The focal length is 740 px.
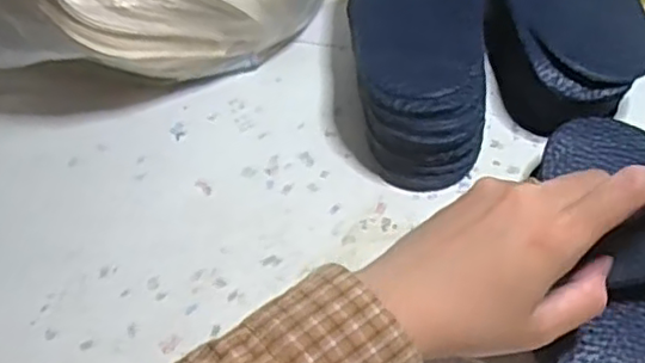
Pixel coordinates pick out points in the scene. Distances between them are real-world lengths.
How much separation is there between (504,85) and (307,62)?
132 millimetres

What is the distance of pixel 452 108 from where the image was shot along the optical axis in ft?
1.30

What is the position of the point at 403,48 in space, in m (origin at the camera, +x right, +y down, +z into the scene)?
(0.046, -0.074, 0.415)

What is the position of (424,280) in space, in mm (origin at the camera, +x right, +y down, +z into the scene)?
(42, 40, 298)

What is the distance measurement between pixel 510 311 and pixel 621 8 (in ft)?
0.75

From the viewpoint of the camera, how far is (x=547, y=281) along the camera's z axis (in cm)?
29.1

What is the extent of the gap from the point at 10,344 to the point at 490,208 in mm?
254

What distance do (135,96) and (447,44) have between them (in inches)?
8.10

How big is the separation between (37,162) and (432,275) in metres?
0.27

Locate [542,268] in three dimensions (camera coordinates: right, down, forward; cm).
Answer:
(8.9, 3.5, 29.0)

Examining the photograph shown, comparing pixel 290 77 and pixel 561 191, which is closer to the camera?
pixel 561 191

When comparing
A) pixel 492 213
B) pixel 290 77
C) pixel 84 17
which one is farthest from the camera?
pixel 290 77

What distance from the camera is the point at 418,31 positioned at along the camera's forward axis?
42.3cm

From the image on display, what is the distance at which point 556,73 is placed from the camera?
41.1 cm

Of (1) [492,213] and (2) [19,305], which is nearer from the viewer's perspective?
(1) [492,213]

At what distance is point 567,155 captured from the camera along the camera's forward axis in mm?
398

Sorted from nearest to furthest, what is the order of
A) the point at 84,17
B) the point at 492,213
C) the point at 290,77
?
the point at 492,213, the point at 84,17, the point at 290,77

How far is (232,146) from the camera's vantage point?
1.511ft

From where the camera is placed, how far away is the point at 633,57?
1.345 feet

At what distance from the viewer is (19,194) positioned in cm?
44.8

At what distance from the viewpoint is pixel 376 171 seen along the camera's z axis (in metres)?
0.44

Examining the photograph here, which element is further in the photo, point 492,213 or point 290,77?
point 290,77

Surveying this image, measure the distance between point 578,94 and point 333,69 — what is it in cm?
16.2
